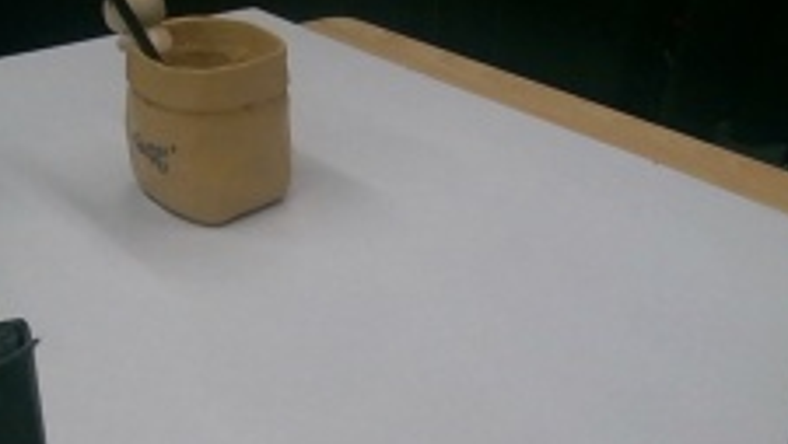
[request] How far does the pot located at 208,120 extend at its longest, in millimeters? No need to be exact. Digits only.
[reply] 107
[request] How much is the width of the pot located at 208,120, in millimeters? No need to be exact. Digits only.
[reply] 76
